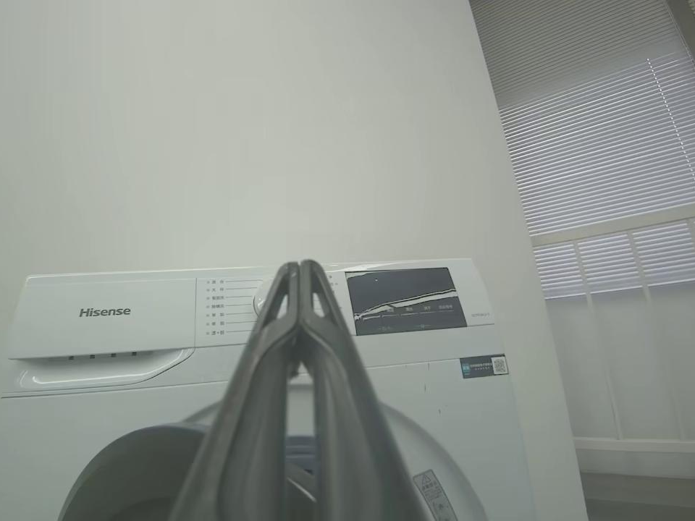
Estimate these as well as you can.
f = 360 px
Query: For this image, determine the depth of the spot at (x=685, y=473).
(a) 0.41m
(b) 0.80m
(c) 1.54m
(d) 2.97m
Result: c
Query: Is the spot at (x=604, y=333) or is the spot at (x=17, y=92) the farther one from the camera?
(a) the spot at (x=17, y=92)
(b) the spot at (x=604, y=333)
Result: b
Query: Okay, the spot at (x=651, y=327) versus the spot at (x=197, y=302): which one's closer to the camera?
(a) the spot at (x=197, y=302)
(b) the spot at (x=651, y=327)
Result: a
Query: Depth reading at the spot at (x=584, y=364)?
(a) 1.75m
(b) 0.91m
Result: a
Query: how far away is the spot at (x=77, y=378) from the camera in this shot
(a) 0.35m
(b) 0.24m
Result: a
Query: Now find how far the spot at (x=17, y=92) is from the spot at (x=197, y=302).
(a) 1.07m
(b) 2.19m
Result: a
Query: How far from the spot at (x=77, y=378) is the spot at (x=604, y=333)?
(a) 0.96m
(b) 2.00m
Result: b
